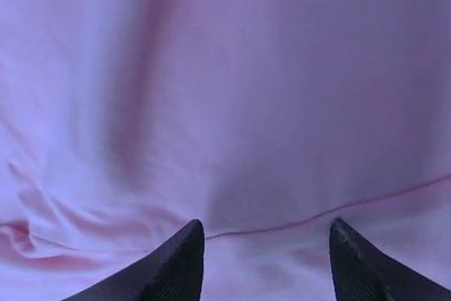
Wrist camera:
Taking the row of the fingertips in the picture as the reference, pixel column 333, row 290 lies below it.
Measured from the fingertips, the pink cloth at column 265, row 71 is 5.5 cm away.
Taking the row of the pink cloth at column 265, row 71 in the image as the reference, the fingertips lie below it.
